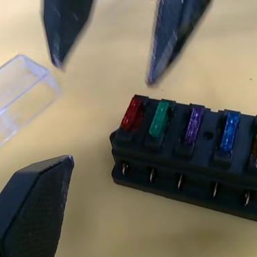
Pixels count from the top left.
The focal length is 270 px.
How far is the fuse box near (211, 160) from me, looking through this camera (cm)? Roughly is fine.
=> 12
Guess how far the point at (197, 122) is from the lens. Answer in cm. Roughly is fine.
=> 13
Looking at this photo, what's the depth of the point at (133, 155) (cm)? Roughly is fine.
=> 14
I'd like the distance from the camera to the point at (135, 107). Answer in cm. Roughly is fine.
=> 14
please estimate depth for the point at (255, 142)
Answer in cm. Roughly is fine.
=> 13
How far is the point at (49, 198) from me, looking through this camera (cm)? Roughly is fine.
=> 8
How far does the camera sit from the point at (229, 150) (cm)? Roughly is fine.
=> 12
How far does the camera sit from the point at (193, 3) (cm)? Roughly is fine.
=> 9
